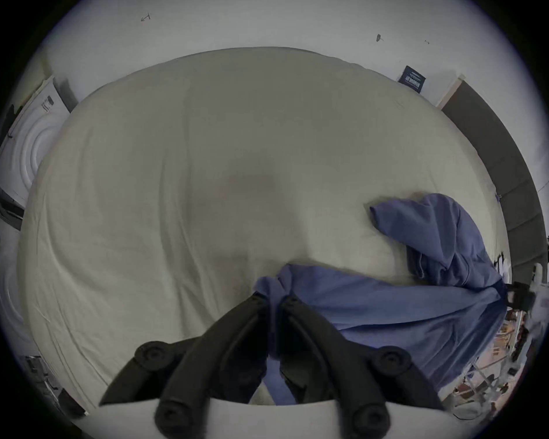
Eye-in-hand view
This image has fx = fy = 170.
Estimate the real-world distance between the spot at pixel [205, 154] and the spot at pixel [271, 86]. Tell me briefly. Estimated: 196 millimeters.
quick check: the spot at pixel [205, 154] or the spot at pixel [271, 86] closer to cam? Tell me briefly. Pretty sure it's the spot at pixel [205, 154].
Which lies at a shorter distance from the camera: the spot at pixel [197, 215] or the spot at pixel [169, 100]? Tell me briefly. Looks like the spot at pixel [197, 215].
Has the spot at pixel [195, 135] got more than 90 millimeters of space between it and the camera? yes
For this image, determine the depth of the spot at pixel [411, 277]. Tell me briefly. It's 161 millimeters away.
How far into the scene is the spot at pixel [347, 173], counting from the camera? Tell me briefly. 174 millimeters from the camera.
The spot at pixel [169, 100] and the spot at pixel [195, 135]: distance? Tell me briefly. 146 millimeters or so.
